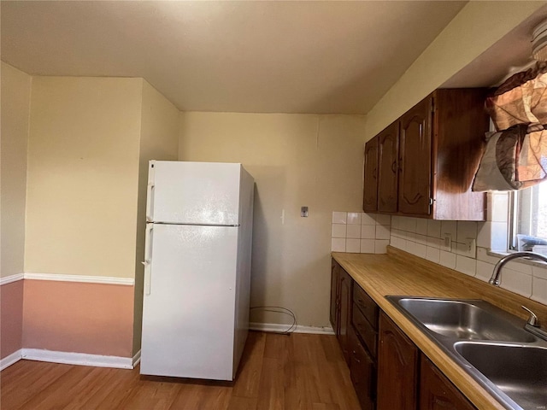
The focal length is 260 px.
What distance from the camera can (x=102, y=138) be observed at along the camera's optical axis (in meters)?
2.19

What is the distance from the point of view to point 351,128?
285 centimetres

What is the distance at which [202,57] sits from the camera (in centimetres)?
184

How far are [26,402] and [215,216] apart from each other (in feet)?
5.80

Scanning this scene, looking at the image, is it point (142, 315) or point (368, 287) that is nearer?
point (368, 287)

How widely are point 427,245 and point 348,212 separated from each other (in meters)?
0.93

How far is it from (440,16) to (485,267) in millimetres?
1390

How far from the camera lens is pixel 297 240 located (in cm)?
284

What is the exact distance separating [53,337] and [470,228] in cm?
332

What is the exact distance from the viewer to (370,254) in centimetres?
272

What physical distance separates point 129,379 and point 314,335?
175 cm

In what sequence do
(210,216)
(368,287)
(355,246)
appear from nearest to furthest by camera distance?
(368,287)
(210,216)
(355,246)

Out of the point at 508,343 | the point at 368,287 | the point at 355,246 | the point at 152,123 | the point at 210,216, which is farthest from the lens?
the point at 355,246

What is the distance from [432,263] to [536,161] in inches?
38.9

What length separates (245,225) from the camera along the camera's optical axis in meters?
2.24

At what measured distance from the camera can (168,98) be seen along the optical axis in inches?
103

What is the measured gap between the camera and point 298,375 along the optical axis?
6.86 ft

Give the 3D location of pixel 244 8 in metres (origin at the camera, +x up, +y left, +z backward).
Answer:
(1.03, 0.15, -1.34)

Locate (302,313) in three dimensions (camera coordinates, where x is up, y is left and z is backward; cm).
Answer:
(-119, -33, -282)

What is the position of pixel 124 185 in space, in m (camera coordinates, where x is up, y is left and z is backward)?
(0.16, 1.26, -2.16)

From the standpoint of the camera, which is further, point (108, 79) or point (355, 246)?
point (355, 246)

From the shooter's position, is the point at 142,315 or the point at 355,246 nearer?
the point at 142,315

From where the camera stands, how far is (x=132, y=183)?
2160 millimetres
